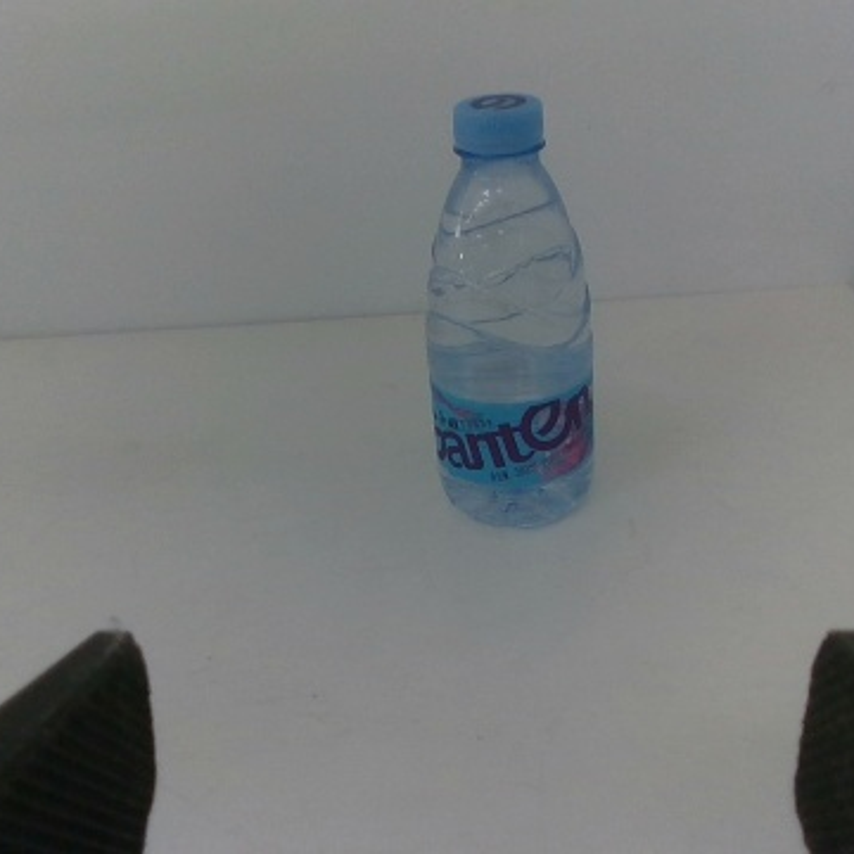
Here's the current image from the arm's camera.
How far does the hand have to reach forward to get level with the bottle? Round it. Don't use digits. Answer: twenty-eight centimetres
